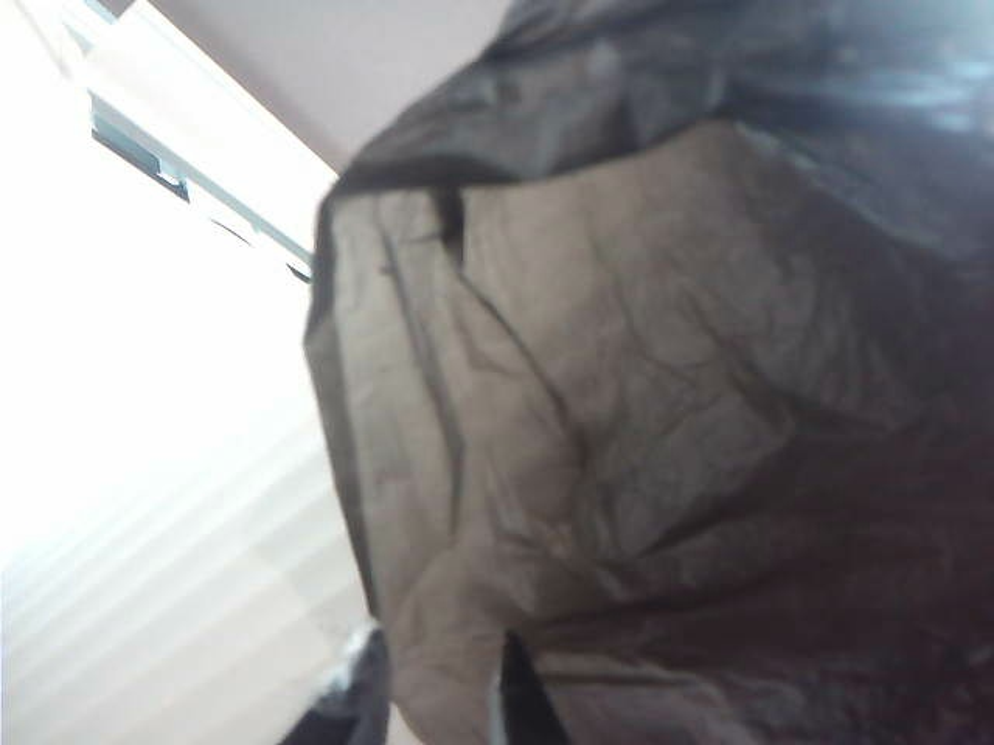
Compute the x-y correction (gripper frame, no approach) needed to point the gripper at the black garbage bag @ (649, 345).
29 mm to the right, then 34 mm up

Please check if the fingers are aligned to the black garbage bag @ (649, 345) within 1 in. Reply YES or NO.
NO

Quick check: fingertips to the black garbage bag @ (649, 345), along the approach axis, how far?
roughly 25 mm

